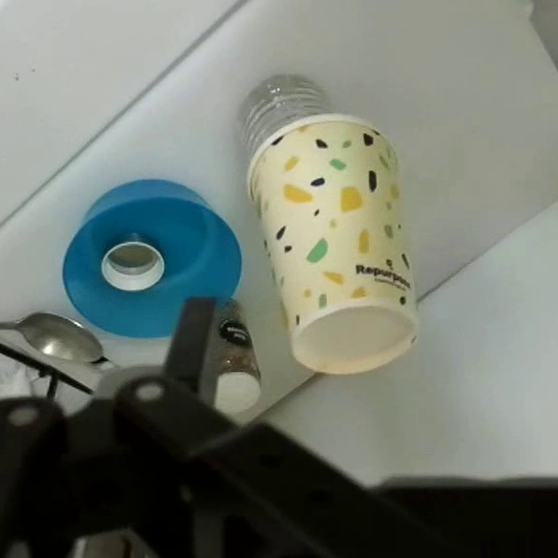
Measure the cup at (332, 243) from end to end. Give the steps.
Real span ≈ 13.5 cm
Edges: (315, 114), (349, 373)
Span in the image = √((349 − 315)² + (373 − 114)²) = 261 px
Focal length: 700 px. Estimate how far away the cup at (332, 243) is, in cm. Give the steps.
Depth = focal length × real span / span in the image = 700 × 13.5 / 261 = 36.2 cm
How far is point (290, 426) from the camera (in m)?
0.654
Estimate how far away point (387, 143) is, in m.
0.381
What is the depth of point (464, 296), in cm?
60.7
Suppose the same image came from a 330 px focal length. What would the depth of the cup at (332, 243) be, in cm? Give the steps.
Depth = focal length × real span / span in the image = 330 × 13.5 / 261 = 17.1 cm
